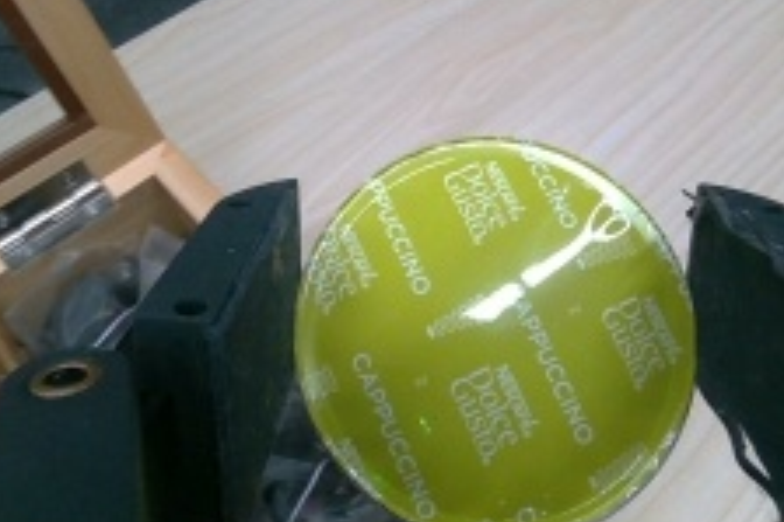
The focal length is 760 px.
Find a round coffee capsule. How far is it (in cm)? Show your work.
Location: (498, 331)
Endpoints: (295, 343), (694, 343)
Size in the image = 694 - 295 = 399 px
True size ≈ 5.0 cm
Depth = focal length · true size / size in the image = 760 · 5.0 / 399 = 9.5 cm
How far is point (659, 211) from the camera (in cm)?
32.6
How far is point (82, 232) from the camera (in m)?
0.253
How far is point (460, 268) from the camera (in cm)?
9.6
